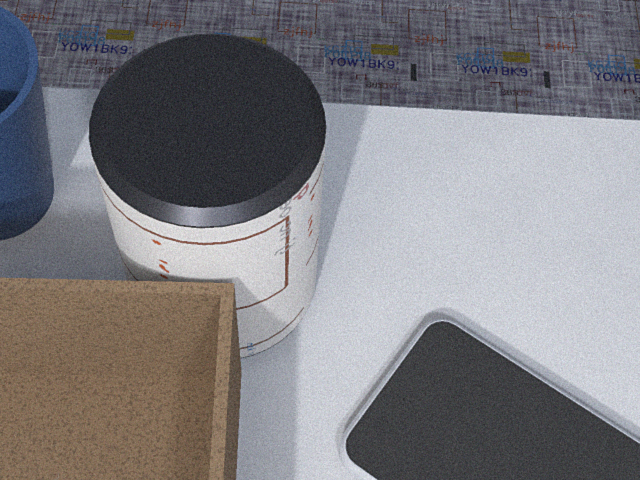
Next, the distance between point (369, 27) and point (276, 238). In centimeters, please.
103.8 centimetres
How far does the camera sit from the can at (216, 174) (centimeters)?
30.2 centimetres
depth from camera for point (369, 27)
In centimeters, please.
131.5 centimetres
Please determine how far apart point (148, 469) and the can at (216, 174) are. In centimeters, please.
12.5 centimetres
